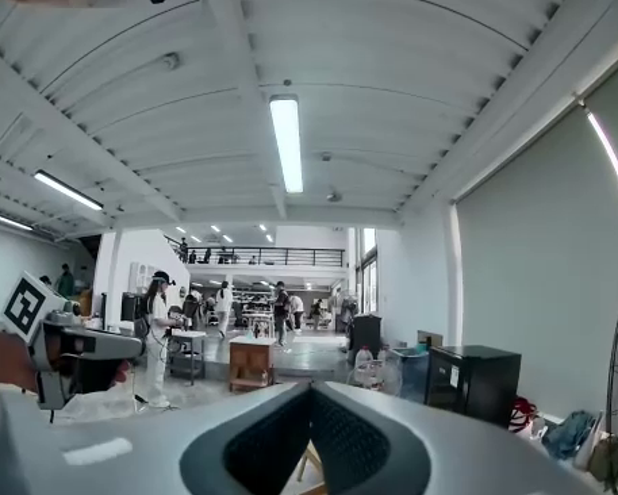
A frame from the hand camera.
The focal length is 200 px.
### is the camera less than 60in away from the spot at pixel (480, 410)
yes

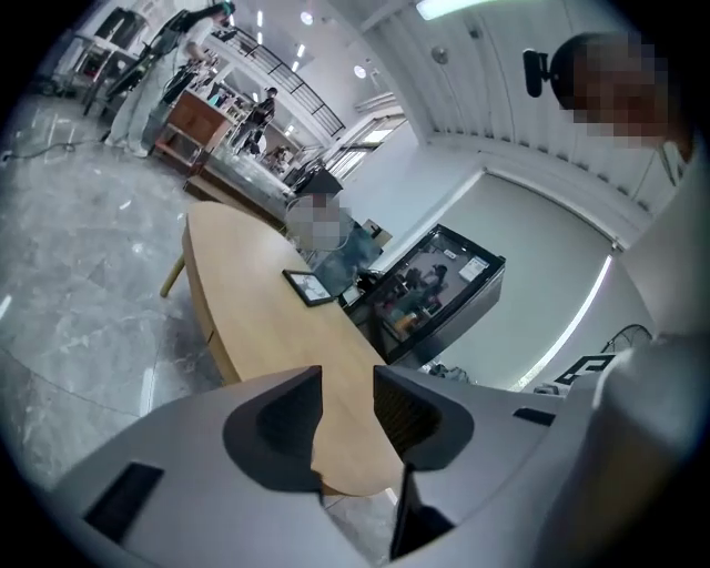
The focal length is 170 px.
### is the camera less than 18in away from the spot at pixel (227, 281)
yes

